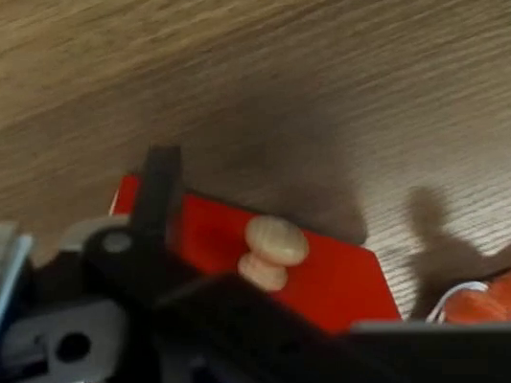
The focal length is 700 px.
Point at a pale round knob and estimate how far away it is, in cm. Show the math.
Position in the image: (277, 240)
Opposite edges: (246, 225), (306, 255)
Size in the image = sqrt((306 - 246)^2 + (255 - 225)^2) = 67 px
Physical size: about 2.7 cm
Distance from the camera = focal length * physical size / size in the image = 700 * 2.7 / 67 = 28.2 cm
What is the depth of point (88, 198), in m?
0.297
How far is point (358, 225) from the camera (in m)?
0.302
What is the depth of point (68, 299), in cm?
11.0
